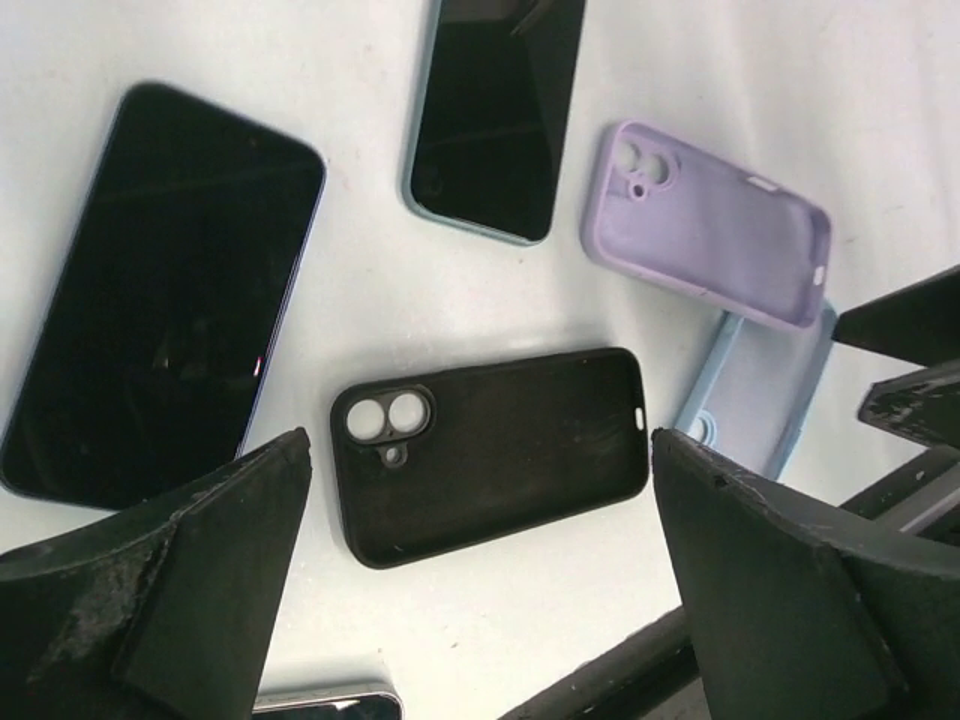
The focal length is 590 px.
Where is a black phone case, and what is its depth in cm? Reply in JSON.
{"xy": [528, 443], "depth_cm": 26.9}
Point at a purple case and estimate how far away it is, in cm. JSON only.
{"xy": [684, 221], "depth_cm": 30.6}
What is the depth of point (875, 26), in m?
0.389
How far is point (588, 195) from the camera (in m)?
0.289
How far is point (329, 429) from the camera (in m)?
0.235
